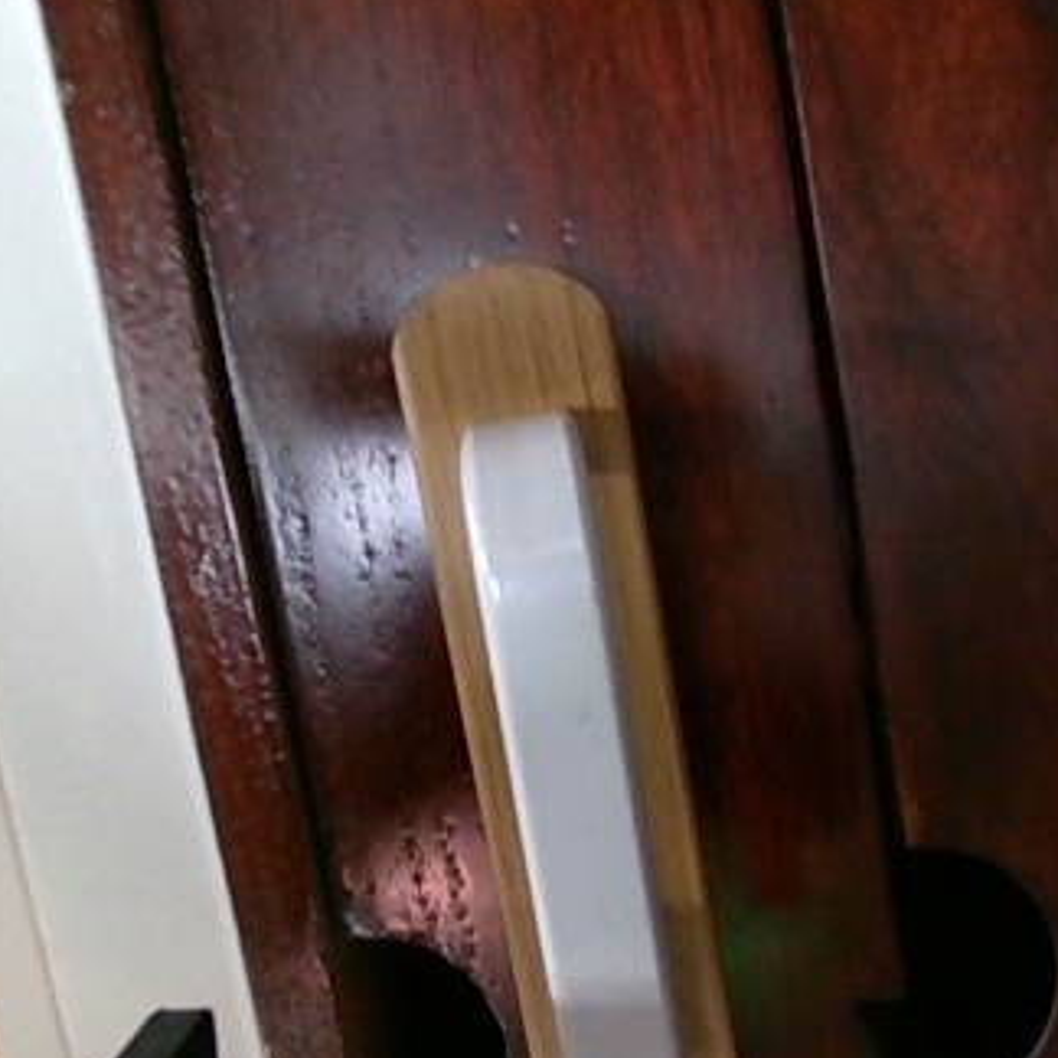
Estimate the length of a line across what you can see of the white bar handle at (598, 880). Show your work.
Actual span ≈ 1.3 cm
Opposite edges: (535, 891), (647, 872)
Apparent span = √((647 - 535)² + (891 - 872)²) = 114 px
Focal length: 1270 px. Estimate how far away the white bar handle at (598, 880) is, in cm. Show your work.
Distance from the camera = focal length · actual span / apparent span = 1270 · 1.3 / 114 = 14.5 cm
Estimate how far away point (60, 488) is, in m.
0.171
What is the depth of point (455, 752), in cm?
17.6
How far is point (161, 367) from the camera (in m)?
0.168
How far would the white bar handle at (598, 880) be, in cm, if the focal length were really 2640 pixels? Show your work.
Distance from the camera = focal length · actual span / apparent span = 2640 · 1.3 / 114 = 30.1 cm
